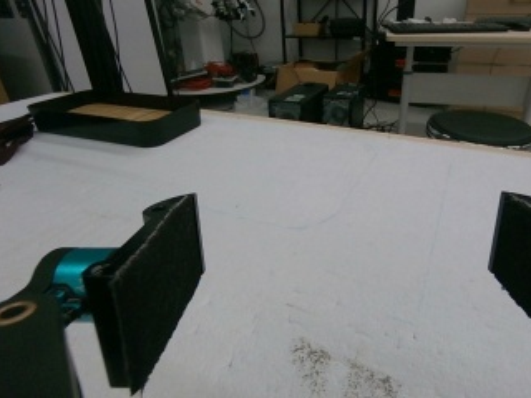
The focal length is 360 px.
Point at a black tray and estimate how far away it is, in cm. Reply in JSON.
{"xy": [138, 133], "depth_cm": 38.4}
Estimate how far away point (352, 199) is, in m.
0.285
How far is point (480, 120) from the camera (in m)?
1.138
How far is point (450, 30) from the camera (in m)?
1.338
